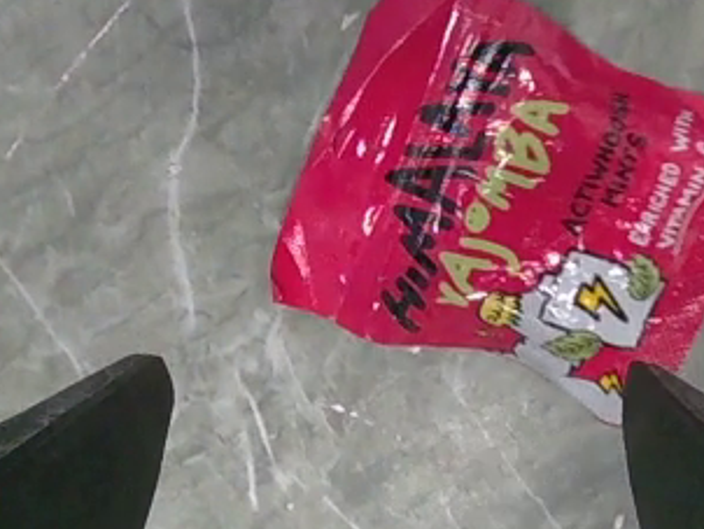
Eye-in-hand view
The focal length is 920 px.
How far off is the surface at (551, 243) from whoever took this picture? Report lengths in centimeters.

21.0 cm

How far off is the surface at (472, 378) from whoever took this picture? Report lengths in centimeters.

23.8 cm

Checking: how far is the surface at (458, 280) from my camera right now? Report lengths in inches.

8.5 in

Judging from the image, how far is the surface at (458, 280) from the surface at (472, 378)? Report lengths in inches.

1.4 in

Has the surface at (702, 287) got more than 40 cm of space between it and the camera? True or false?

False

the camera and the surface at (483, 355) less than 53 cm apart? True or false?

True

